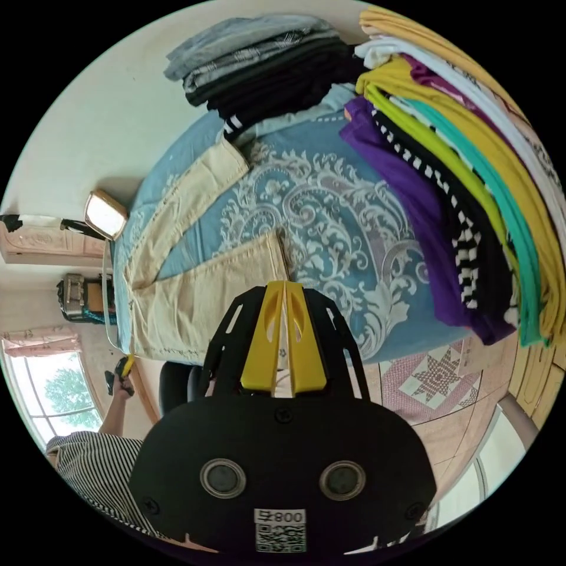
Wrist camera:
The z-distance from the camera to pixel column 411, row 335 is 247 millimeters.
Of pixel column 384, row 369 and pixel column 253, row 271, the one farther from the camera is pixel column 384, row 369.
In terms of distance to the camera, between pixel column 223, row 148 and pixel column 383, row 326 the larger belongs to pixel column 223, row 148.
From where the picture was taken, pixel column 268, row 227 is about 374 millimeters away.
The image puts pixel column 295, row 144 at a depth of 344 millimeters.
